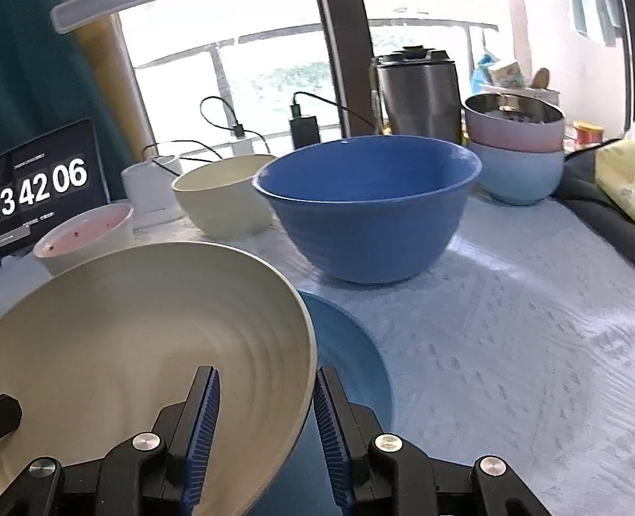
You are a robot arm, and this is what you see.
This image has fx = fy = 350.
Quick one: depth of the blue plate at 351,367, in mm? 171 mm, roughly.
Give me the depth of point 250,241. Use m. It's about 0.349 m away.
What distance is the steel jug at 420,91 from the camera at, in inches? That's 12.3 in.
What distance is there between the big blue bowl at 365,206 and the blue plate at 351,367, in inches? approx 3.2 in
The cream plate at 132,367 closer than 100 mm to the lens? Nope.
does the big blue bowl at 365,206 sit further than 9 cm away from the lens Yep.
